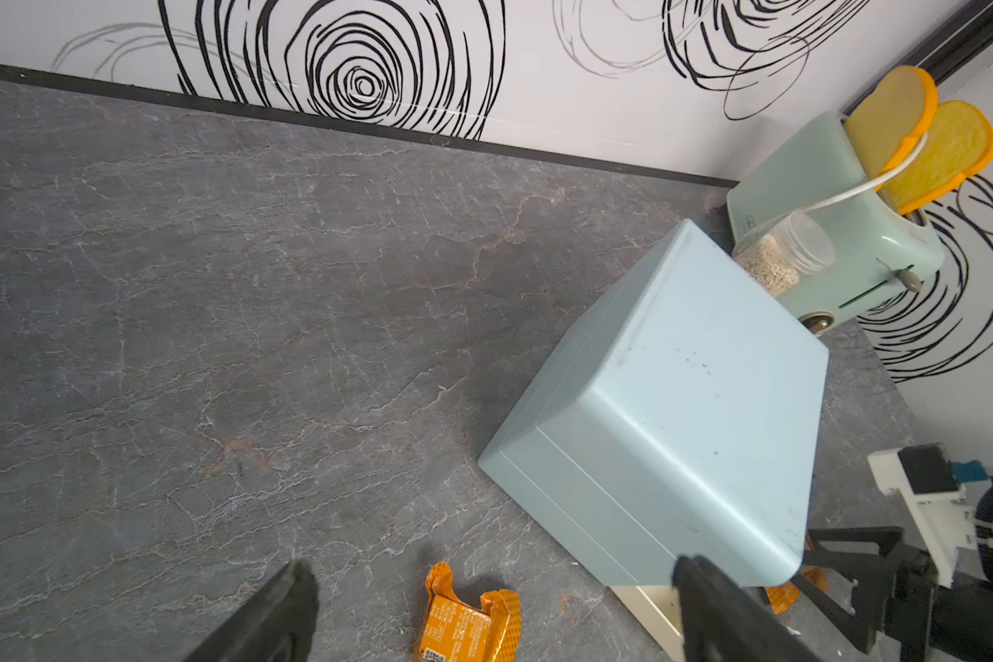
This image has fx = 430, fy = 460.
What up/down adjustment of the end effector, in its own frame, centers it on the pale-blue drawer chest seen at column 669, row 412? The gripper should go 1.6 inches down.
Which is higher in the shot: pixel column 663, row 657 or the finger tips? The finger tips are higher in the shot.
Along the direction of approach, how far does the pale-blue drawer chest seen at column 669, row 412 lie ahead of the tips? About 4.4 inches along the axis.
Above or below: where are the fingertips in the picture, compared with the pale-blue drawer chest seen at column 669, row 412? In the picture, the fingertips are below the pale-blue drawer chest seen at column 669, row 412.
